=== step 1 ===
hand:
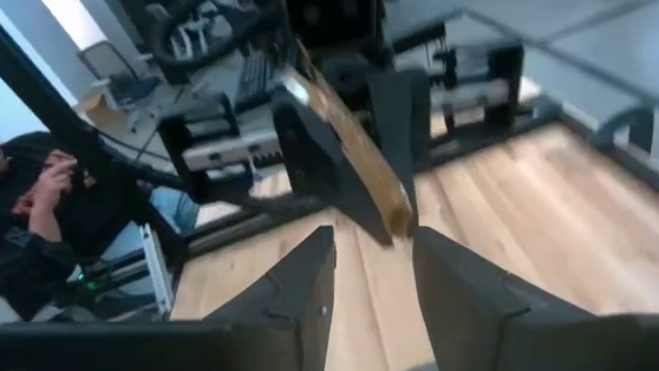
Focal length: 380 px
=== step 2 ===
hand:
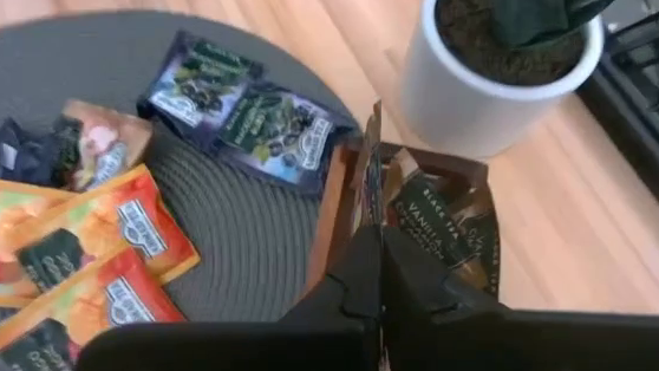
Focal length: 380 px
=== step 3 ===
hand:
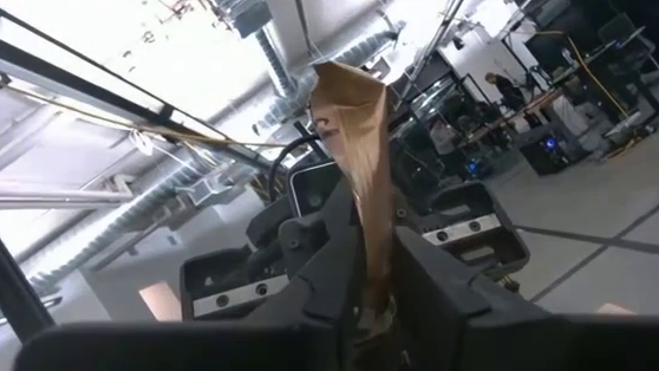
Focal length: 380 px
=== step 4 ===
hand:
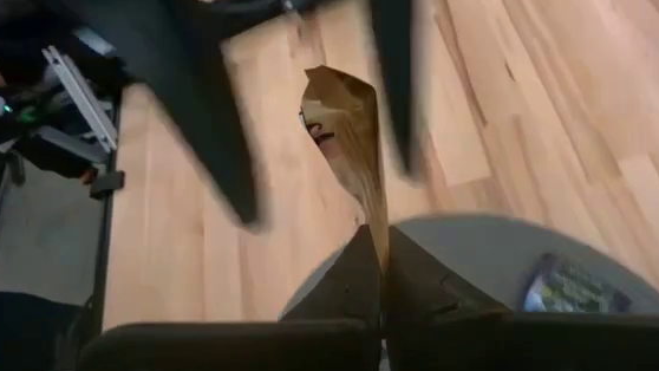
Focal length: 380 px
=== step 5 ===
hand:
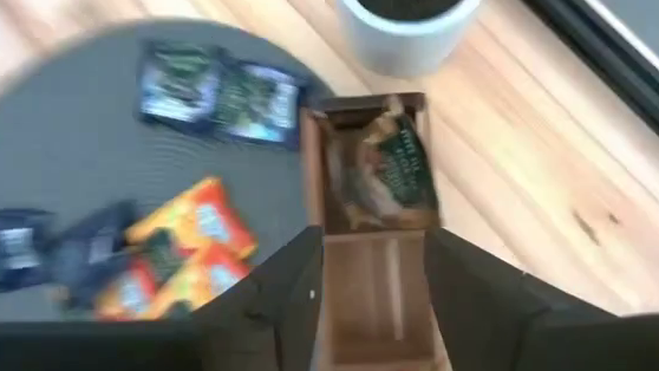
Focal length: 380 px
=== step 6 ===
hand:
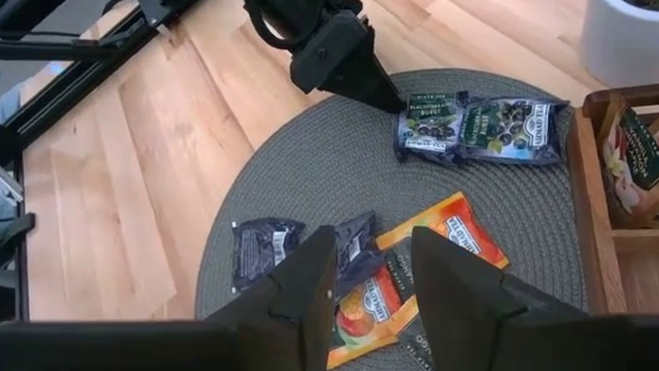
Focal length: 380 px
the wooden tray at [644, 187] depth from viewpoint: 199 mm
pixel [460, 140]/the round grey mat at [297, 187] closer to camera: pixel [460, 140]
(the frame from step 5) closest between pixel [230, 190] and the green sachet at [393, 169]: the green sachet at [393, 169]
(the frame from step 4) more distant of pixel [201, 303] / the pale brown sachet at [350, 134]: pixel [201, 303]
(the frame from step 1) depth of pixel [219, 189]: 207 mm
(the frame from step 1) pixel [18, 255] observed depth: 722 mm
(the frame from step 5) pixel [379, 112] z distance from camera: 219 mm
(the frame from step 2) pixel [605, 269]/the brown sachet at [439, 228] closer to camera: the brown sachet at [439, 228]
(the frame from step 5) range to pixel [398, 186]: 206 mm
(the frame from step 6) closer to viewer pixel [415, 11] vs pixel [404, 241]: pixel [404, 241]
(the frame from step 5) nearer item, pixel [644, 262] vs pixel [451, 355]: pixel [451, 355]
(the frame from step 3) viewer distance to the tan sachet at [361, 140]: 100 mm
